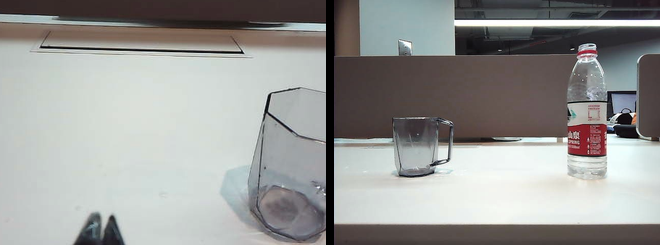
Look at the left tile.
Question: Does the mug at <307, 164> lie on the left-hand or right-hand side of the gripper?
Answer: right

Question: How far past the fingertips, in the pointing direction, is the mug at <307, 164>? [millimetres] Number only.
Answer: 107

